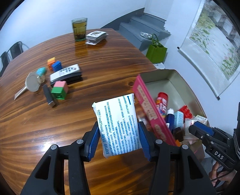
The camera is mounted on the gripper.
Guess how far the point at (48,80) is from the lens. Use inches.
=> 9.6 inches.
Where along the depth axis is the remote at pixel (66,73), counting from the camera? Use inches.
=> 9.7 inches.
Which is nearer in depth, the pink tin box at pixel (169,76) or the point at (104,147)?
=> The point at (104,147).
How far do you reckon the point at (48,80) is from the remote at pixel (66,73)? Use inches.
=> 3.0 inches.
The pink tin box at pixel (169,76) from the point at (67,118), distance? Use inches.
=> 14.1 inches.
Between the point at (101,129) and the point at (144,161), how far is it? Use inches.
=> 5.7 inches.
